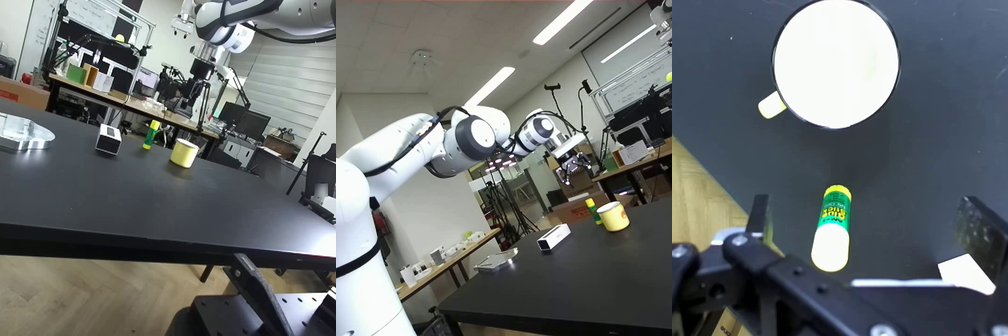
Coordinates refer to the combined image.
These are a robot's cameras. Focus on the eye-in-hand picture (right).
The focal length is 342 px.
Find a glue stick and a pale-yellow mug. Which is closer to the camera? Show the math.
Glue stick: at (833, 224), depth ~ 30.4 cm
Pale-yellow mug: at (836, 65), depth ~ 24.9 cm
Compare the depths: 24.9 < 30.4
Closer to the camera: pale-yellow mug
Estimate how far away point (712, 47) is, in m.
0.344
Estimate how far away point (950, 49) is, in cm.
31.1
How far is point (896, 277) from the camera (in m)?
0.414
